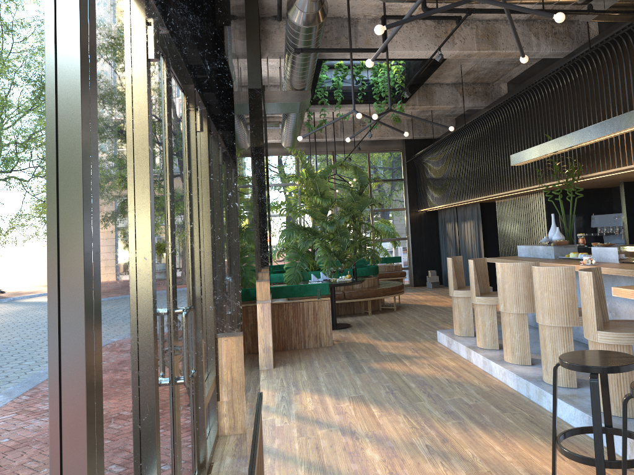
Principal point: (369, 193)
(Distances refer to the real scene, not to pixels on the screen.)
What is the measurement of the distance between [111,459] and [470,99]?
10.5 metres

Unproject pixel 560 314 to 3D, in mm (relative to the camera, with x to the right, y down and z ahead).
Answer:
(1542, 975, 4428)

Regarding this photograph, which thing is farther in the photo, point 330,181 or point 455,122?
point 455,122

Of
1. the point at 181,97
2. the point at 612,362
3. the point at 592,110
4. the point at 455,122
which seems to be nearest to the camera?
the point at 181,97

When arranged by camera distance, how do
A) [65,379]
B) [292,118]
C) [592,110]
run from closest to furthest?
[65,379]
[592,110]
[292,118]

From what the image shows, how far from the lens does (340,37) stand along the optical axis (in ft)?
24.6

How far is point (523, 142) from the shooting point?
28.2ft

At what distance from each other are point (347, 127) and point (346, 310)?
5.50m

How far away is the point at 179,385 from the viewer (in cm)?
147

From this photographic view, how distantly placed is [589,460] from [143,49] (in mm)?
2847

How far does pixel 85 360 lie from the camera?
137 cm

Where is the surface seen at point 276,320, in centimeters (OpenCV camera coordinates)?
(-123, 168, 731)

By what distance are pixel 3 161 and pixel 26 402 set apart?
52 cm

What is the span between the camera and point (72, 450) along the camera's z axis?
1.35 metres

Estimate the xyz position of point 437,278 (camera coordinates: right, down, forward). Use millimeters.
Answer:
(1763, 2204, 14231)

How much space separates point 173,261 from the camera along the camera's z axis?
4.89 ft

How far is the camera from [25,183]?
47.7 inches

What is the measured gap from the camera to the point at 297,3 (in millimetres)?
5096

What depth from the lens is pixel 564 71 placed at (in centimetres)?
715

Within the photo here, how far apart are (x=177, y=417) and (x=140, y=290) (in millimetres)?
351

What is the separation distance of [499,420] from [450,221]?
9.74 metres

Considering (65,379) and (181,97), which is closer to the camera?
(65,379)

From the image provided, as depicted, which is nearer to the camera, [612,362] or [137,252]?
[137,252]
